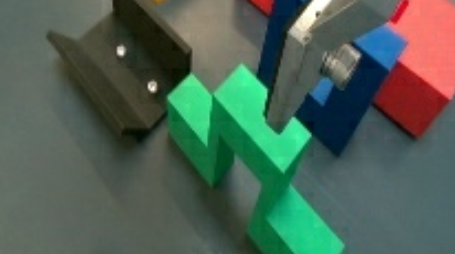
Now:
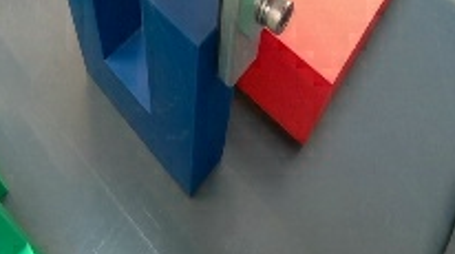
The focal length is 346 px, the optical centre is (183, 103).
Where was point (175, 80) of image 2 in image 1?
[363, 94]
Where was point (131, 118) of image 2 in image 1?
[302, 116]
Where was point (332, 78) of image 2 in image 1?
[447, 95]
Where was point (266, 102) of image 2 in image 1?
[390, 109]
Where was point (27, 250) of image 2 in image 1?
[288, 185]
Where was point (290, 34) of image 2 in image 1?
[417, 67]
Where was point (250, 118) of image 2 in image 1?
[377, 119]
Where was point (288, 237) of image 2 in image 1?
[412, 193]
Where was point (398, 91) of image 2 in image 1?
out of view
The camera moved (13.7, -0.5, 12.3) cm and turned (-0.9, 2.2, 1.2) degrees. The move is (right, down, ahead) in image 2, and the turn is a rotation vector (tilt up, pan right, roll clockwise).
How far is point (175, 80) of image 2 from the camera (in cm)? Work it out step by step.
Match in image 1: (363, 94)
Lens distortion: small, but non-square pixels can throw off triangulation
Estimated depth ≈ 15.8 cm
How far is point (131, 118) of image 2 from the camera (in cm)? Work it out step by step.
Match in image 1: (302, 116)
Lens distortion: small
With the camera's turn undone = (302, 116) rotated by (0.9, -2.2, -1.2) degrees = (287, 108)
Shift in x = 287 − 131 = 156 px
Pixels from centre = 287 − 183 = 104 px
Depth = (focal length × move right − pixels from centre × move ahead) ÷ shift = (346 × 13.7 − 104 × 12.3) ÷ 156 = (4740.2 − 1279.2) ÷ 156 = 3461 ÷ 156 = 22.2 cm
